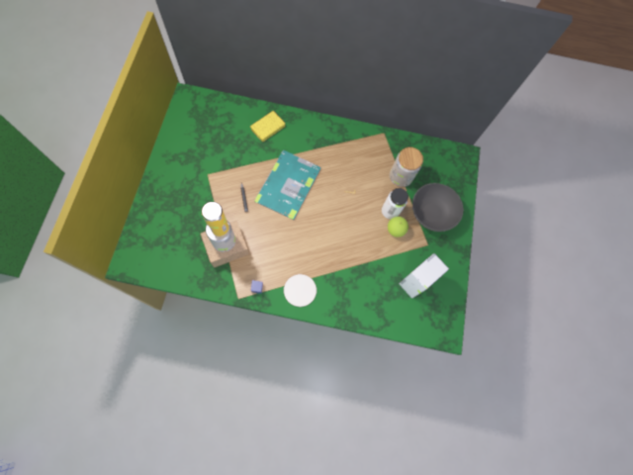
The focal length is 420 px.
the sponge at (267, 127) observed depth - 149cm
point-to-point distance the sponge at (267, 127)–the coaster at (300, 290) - 59cm
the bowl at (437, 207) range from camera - 146cm
